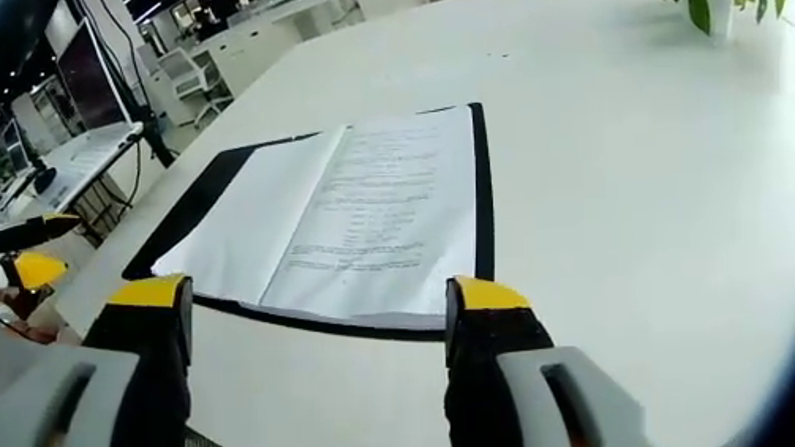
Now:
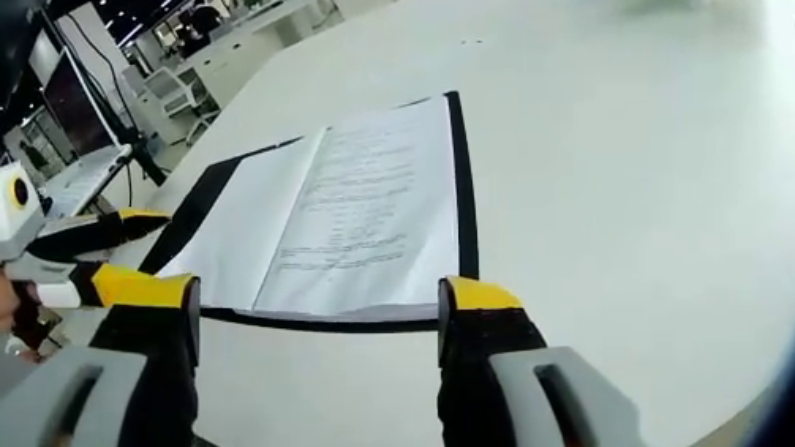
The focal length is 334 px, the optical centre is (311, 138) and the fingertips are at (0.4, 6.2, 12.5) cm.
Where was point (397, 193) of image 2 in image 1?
[416, 200]
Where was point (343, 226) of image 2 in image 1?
[359, 228]
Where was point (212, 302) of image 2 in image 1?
[217, 293]
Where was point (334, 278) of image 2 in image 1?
[347, 280]
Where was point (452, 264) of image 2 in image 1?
[468, 272]
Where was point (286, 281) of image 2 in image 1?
[297, 279]
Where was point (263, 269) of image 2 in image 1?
[272, 264]
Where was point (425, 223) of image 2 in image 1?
[444, 233]
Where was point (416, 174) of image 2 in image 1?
[437, 182]
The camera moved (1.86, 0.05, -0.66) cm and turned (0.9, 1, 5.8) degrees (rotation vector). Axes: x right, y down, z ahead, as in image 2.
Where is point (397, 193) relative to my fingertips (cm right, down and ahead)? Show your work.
Same point in image 1: (416, 200)
Lens distortion: too large to triangulate
Estimated depth ~ 31.8 cm
Right of the camera ~ 8.4 cm
Down from the camera ~ 5.4 cm
Offset = (right, down, depth) - fingertips = (8.4, 5.4, 31.8) - (0.4, 6.2, 12.5) = (8.0, -0.8, 19.3) cm
Would the fingertips close on that exact spot? no
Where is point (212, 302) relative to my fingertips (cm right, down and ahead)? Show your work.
Same point in image 1: (217, 293)
Lens distortion: too large to triangulate
Estimated depth ~ 31.7 cm
Right of the camera ~ -10.7 cm
Down from the camera ~ 17.6 cm
Offset = (right, down, depth) - fingertips = (-10.7, 17.6, 31.7) - (0.4, 6.2, 12.5) = (-11.1, 11.4, 19.2) cm
Would the fingertips close on that exact spot? no
